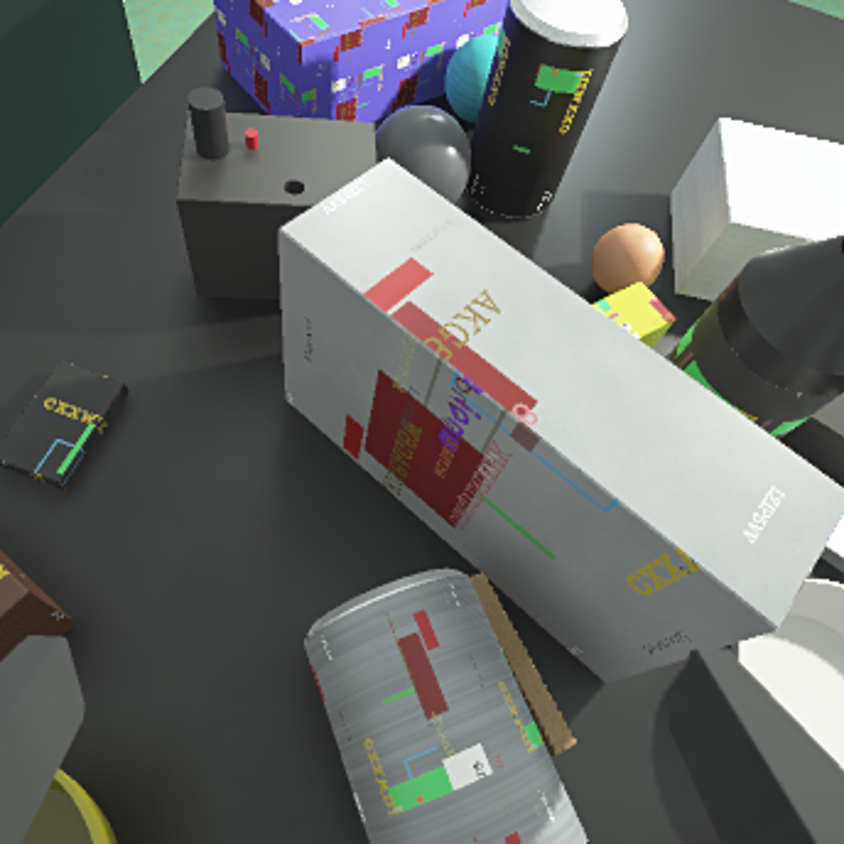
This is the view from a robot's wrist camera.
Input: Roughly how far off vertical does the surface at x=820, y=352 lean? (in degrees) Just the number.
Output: 35
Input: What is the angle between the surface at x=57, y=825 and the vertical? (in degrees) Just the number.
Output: 90
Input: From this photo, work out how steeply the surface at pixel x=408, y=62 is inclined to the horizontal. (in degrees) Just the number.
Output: 90
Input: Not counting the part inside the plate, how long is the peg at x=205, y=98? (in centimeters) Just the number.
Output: 3
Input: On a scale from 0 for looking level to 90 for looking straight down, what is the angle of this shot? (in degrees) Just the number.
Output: 58
